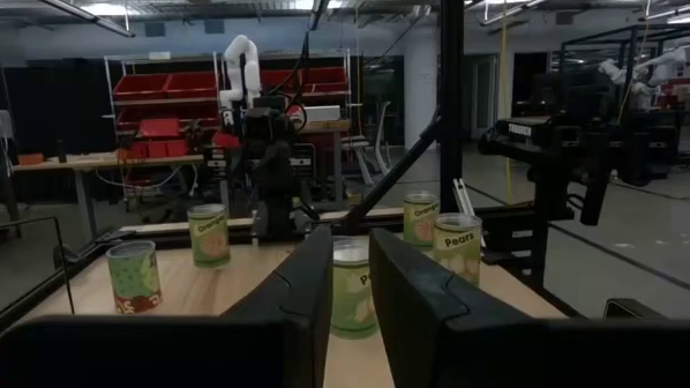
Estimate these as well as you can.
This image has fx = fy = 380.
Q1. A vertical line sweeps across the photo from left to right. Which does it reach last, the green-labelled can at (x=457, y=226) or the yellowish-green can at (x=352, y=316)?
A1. The green-labelled can.

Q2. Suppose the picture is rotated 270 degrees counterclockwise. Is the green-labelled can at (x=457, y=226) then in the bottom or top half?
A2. Bottom.

